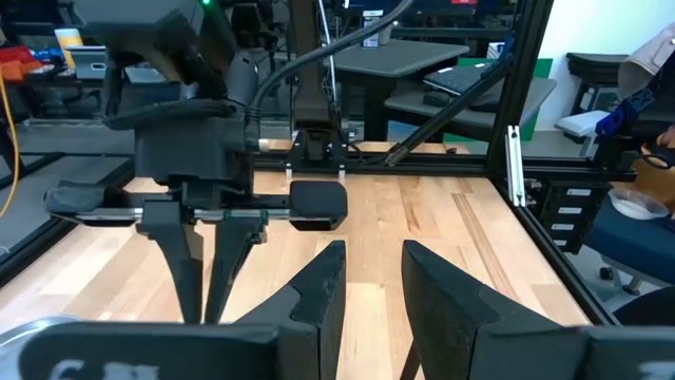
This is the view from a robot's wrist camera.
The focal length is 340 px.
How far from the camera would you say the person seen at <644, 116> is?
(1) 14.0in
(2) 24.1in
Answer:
2
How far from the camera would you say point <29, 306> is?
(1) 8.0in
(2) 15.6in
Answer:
2
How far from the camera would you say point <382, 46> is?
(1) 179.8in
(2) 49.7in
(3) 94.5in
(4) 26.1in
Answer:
2
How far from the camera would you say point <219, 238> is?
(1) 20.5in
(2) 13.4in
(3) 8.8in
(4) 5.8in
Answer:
3
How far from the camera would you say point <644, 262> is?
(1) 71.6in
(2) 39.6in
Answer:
2
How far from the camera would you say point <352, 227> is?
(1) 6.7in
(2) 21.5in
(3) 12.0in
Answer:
2
